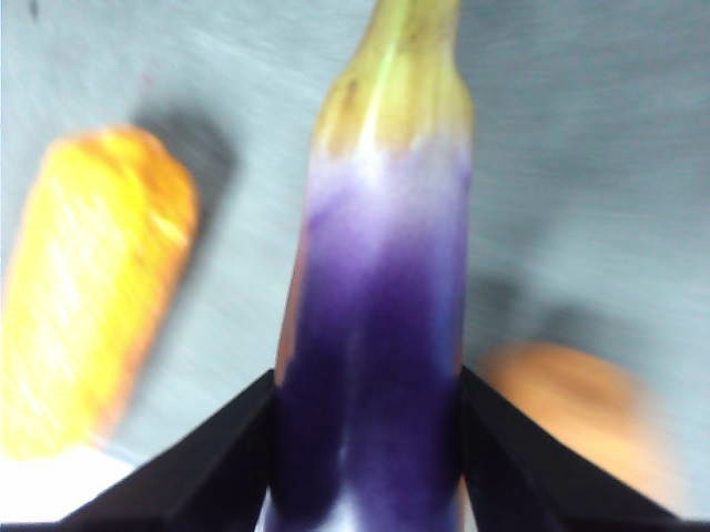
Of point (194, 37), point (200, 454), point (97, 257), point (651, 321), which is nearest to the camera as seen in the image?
point (200, 454)

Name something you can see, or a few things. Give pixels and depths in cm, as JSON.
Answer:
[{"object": "corn", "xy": [89, 299], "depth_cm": 15.1}, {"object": "eggplant", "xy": [377, 321], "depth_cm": 8.4}]

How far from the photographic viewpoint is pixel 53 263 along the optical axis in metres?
0.15

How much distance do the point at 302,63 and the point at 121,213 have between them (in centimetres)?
7.5

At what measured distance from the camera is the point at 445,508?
0.289ft

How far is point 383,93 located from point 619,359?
0.503 ft

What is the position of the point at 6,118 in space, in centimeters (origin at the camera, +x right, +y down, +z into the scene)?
(-12.6, -5.2, 17.6)

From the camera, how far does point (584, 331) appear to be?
189 mm

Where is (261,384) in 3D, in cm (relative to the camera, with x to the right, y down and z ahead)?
(-2.3, 2.7, 11.1)

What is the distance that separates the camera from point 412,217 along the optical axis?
87mm

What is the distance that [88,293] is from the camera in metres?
0.15

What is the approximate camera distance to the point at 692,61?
16.0cm

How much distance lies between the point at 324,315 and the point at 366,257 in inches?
0.49

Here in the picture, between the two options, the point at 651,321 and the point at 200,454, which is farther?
the point at 651,321

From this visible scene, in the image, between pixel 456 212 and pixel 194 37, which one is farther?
pixel 194 37

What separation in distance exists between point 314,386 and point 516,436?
3.6 centimetres

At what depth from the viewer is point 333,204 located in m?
0.09

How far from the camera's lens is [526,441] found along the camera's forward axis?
8.4cm
